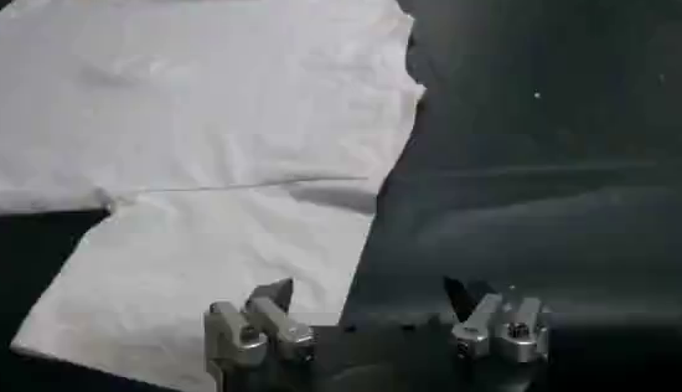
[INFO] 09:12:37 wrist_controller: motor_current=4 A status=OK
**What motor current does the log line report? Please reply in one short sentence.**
The log line reports a motor current of 4 A.

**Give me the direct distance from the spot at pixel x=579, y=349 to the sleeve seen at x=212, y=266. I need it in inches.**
9.1 in

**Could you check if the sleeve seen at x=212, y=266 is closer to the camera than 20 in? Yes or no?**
yes

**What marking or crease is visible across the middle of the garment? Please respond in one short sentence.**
A long, thin, dark line resembling a crease runs roughly horizontally across the fabric.

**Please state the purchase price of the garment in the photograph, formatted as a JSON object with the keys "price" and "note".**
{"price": null, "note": "The purchase price cannot be determined from the photograph."}

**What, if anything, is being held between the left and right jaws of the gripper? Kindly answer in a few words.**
Nothing is being held.

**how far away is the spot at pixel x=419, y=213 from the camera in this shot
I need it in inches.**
12.1 in

